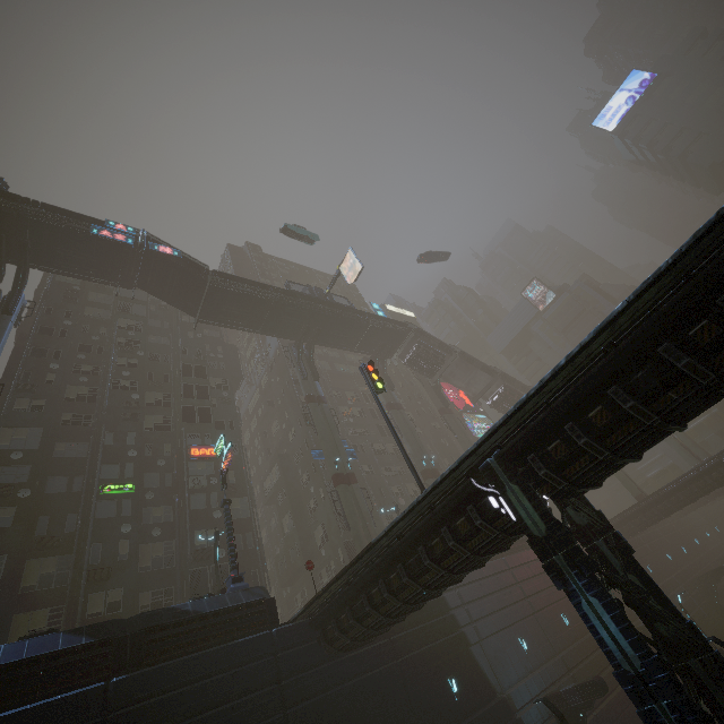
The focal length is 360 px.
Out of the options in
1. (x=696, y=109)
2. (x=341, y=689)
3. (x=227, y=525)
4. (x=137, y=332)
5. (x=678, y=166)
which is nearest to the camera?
(x=341, y=689)

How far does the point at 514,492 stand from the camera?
10680mm

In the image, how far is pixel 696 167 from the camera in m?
57.8

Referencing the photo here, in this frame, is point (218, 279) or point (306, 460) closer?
point (218, 279)

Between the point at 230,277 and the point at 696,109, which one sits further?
the point at 696,109

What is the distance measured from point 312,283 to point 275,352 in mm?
30835

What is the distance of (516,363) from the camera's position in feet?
260

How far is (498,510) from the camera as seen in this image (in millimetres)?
10750

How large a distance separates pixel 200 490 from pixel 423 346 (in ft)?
98.7

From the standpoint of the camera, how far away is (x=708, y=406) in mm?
8703

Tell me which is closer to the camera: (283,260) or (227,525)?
(227,525)

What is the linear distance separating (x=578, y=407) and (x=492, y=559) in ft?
73.4

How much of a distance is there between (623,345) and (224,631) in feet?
60.8

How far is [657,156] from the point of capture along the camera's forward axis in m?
64.9

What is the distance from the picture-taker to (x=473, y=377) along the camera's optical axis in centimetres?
5016

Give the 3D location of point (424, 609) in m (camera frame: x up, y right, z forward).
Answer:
(-13.99, 3.55, 20.48)

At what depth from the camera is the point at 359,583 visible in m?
14.5

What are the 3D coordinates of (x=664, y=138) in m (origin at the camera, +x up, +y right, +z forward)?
(37.13, 50.29, 60.16)

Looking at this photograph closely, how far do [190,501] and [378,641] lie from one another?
1780cm

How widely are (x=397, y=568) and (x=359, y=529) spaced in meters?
14.7

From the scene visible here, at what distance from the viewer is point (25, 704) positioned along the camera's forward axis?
11.6m

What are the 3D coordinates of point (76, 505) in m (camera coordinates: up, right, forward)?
(-10.15, -20.26, 25.67)

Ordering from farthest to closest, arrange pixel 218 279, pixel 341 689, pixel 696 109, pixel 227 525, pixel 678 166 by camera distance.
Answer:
pixel 678 166 > pixel 696 109 > pixel 218 279 > pixel 227 525 > pixel 341 689
